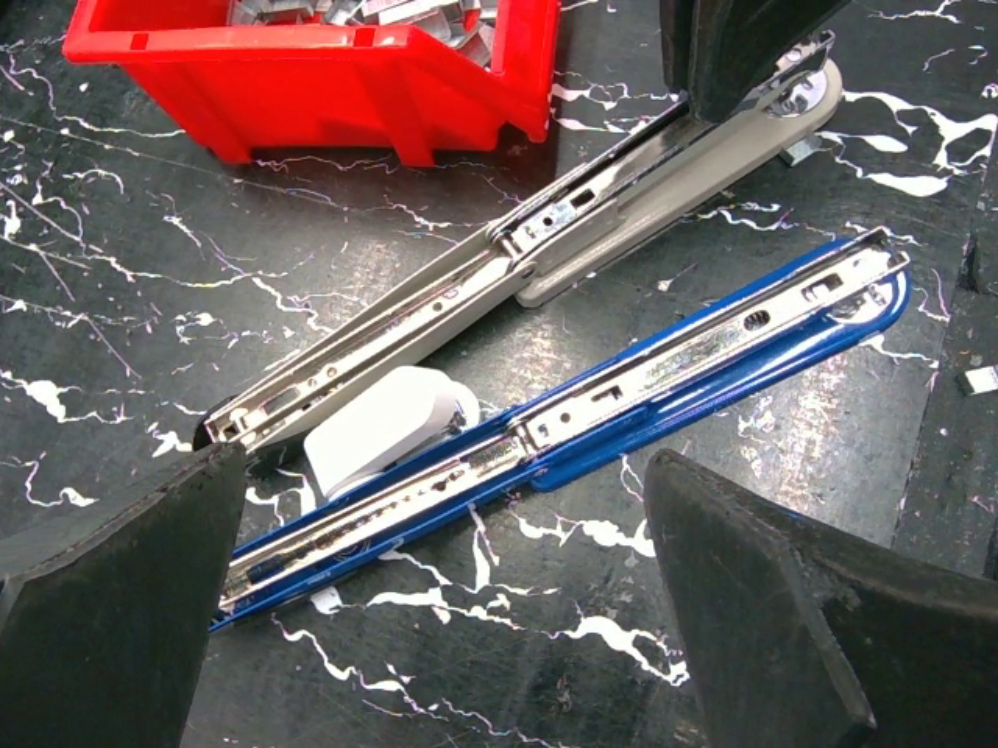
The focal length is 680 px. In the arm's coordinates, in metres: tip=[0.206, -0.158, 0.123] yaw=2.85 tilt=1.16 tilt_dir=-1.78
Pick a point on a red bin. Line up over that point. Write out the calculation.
Red bin: at (264, 86)
Spot straight below the gripper: (505, 506)
Offset right in the picture ≈ -0.084 m
Offset up in the picture ≈ 0.158 m
Picture right, in the arm's axes = (cos(yaw), sin(yaw)) = (cos(2.85), sin(2.85)) = (-0.958, 0.287)
Picture up, in the arm's axes = (-sin(yaw), cos(yaw)) = (-0.287, -0.958)
Move = offset right × picture right + offset up × picture up = -0.084 × (-0.958, 0.287) + 0.158 × (-0.287, -0.958) = (0.035, -0.175) m
Goal = tip + move = (0.206, -0.158) + (0.035, -0.175) = (0.241, -0.333) m
Length of the move = √(0.035² + (-0.175)²) = 0.178 m
Lined up already (within 0.02 m)? 0.178 ≥ 0.02, so no
